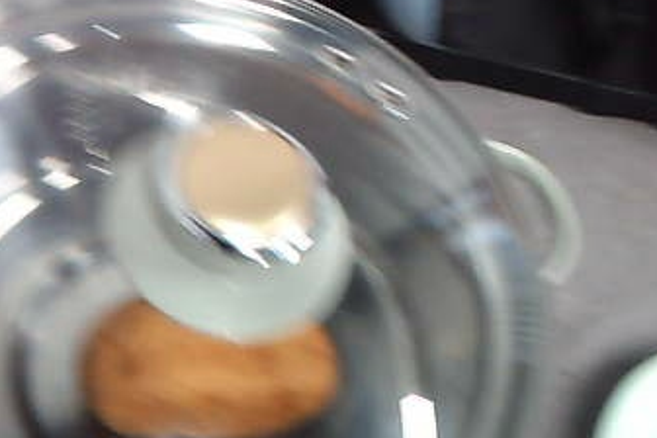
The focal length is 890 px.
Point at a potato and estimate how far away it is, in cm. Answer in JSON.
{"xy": [210, 370], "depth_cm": 32.6}
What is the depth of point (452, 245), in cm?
36.6
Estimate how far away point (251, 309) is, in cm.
26.3
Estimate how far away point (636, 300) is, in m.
0.548
